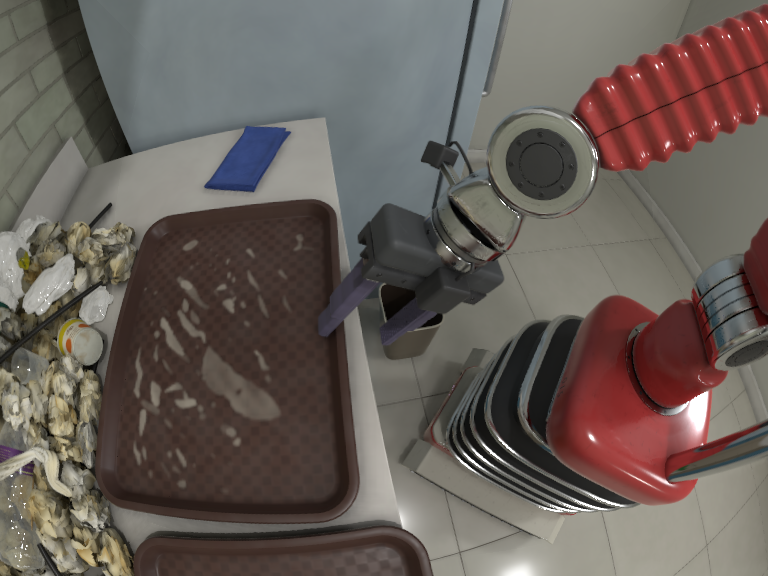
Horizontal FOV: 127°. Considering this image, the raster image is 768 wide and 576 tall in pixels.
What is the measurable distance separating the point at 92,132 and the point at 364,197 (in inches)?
30.39

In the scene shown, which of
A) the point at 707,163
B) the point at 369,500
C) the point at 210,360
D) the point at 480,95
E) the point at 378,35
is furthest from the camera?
the point at 707,163

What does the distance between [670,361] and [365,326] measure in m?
1.14

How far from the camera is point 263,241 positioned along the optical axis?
0.46m

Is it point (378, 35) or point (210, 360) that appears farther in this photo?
point (378, 35)

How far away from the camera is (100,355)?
0.33 m

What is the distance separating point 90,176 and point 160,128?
19.8cm

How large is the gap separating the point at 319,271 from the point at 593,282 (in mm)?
1670

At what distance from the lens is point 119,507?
0.24 m

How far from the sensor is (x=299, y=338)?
383mm

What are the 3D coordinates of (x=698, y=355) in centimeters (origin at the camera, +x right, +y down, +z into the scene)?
(43.6, 9.4, 33.5)

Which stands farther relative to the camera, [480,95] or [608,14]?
[608,14]

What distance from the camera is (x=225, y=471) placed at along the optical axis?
0.29 metres

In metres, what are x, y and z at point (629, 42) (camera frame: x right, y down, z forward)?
(1.506, -1.506, 1.365)

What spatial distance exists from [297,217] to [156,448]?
0.36m

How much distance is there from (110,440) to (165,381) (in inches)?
4.08

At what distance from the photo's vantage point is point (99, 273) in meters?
0.39

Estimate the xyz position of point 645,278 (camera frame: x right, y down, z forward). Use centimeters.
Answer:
(155.5, -5.6, 165.6)

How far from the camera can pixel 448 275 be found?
10.78 inches

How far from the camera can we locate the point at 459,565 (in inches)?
35.51

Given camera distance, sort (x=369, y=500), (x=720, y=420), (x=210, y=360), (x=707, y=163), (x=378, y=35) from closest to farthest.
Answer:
(x=369, y=500) → (x=210, y=360) → (x=378, y=35) → (x=720, y=420) → (x=707, y=163)

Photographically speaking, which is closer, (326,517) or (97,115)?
(326,517)

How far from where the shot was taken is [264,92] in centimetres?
61.7
